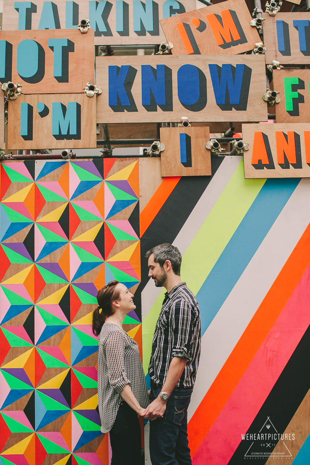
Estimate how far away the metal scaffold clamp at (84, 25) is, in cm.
269.5
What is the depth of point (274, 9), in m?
2.836
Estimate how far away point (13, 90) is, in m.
2.635
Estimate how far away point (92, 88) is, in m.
2.646
